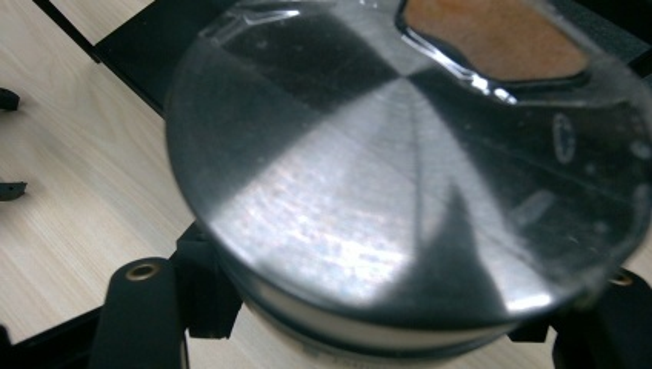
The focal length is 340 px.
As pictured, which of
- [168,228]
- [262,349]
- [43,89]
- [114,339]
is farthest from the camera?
[43,89]

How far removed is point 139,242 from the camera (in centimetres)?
31.2

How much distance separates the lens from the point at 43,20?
380 millimetres

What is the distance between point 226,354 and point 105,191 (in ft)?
0.636

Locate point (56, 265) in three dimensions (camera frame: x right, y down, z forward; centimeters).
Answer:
(-24.4, 7.4, 30.1)

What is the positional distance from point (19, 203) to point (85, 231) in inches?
2.77

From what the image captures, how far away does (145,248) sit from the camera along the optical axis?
1.018ft

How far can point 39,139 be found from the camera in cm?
33.5

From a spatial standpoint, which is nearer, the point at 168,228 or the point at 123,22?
the point at 168,228

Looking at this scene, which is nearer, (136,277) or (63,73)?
(136,277)

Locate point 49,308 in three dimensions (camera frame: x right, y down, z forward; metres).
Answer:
(-0.241, 0.109, 0.291)

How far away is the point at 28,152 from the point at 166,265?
36.8 cm

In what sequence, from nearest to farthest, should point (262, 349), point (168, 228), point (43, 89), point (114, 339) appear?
point (114, 339)
point (262, 349)
point (168, 228)
point (43, 89)

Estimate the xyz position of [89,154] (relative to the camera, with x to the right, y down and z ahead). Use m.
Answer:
(-0.236, -0.030, 0.333)

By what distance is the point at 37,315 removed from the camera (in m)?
0.288

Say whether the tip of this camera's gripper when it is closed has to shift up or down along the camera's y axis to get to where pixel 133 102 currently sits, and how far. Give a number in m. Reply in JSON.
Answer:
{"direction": "up", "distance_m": 0.093}

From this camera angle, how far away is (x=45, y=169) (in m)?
0.326

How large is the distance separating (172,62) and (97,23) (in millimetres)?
120

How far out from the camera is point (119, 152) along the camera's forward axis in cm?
33.5

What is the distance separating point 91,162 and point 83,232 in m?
0.071

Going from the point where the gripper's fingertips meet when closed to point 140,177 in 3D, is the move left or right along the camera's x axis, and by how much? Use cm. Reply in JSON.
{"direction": "left", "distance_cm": 19.1}

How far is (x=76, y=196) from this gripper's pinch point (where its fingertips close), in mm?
325

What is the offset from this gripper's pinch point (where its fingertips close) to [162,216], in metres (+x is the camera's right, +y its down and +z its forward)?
(-0.165, 0.024, 0.207)

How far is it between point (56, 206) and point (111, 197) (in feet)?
0.166

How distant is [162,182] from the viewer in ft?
1.078

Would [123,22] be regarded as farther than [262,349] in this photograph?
Yes

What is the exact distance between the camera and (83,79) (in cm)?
35.8
